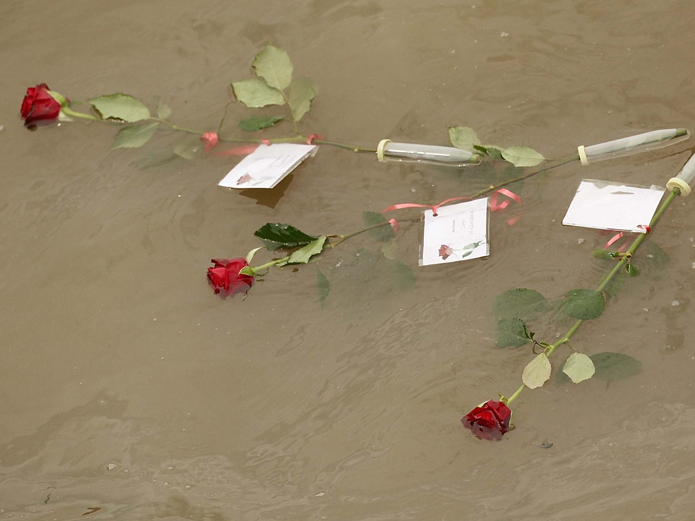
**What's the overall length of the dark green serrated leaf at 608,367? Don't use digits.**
three inches

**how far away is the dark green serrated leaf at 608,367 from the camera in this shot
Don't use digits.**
forty inches

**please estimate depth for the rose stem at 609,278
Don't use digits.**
forty-two inches

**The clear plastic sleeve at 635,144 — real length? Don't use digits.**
five inches

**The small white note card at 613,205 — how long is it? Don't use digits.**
four inches

